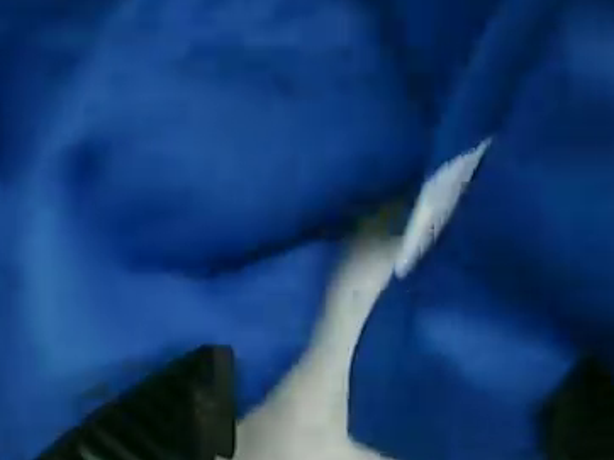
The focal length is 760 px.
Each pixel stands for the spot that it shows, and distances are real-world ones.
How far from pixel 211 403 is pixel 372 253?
4.4 cm

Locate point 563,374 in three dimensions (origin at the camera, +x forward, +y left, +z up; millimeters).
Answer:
(121, -40, -23)

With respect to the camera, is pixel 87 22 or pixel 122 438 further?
pixel 87 22

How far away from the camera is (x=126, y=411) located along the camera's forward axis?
10.8cm

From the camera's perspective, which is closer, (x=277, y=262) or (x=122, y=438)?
(x=122, y=438)

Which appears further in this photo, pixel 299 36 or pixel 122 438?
pixel 299 36

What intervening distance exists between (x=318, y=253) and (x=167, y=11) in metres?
0.049

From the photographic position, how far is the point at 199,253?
0.132 meters

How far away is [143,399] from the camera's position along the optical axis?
11.1cm

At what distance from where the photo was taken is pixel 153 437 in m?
0.103

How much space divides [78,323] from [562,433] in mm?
75

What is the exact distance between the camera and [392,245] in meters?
0.143

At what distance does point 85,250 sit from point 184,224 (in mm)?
17

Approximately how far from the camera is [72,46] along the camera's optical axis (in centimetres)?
13.4

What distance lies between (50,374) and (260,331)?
36mm

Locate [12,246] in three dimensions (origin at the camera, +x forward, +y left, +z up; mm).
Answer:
(133, 52, -3)

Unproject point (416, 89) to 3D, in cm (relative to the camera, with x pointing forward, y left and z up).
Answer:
(13.3, -1.9, 2.4)

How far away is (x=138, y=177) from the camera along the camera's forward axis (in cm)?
12.9

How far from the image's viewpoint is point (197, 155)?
12.9 cm

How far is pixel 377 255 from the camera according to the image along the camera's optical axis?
14.4cm
